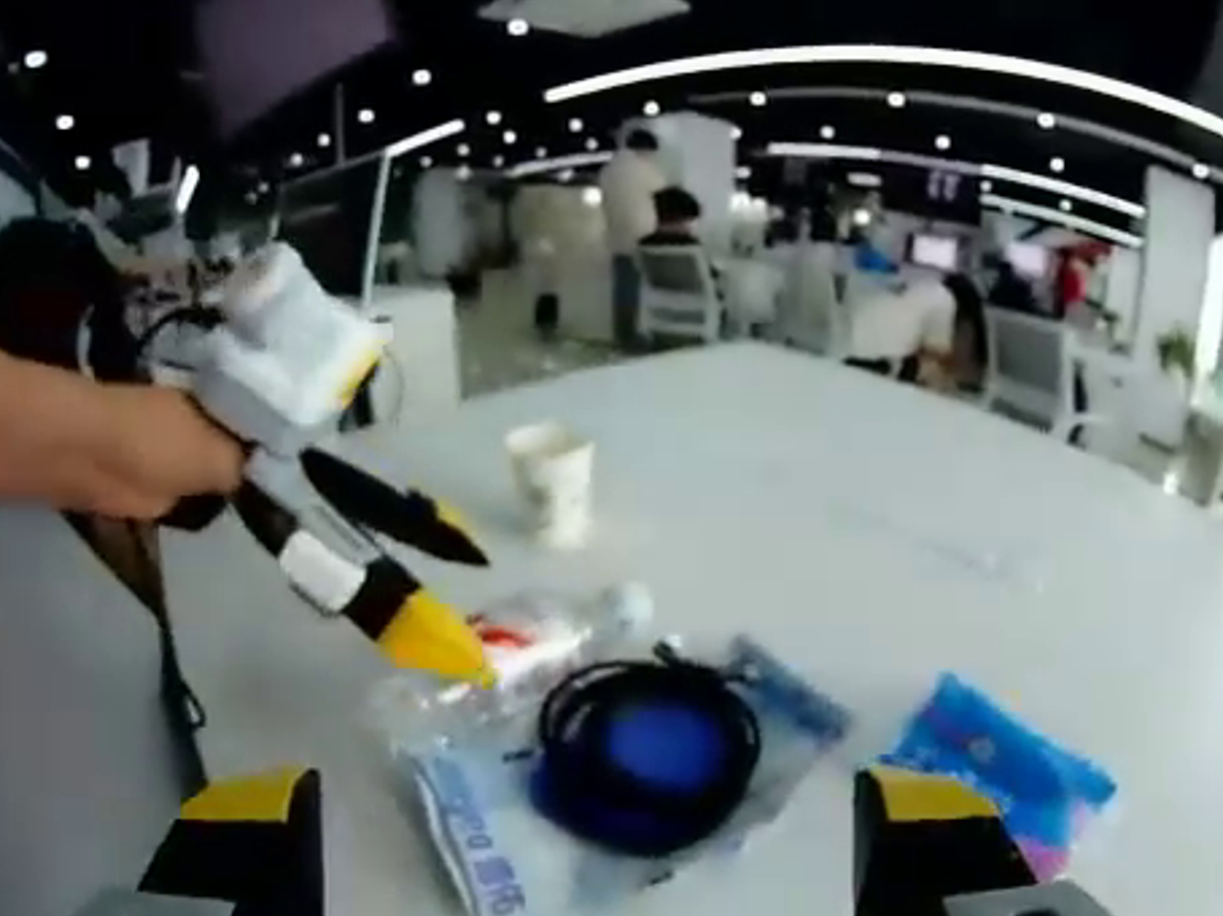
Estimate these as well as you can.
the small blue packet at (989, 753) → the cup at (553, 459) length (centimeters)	36.1
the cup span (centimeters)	10.4
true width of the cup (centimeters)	5.8
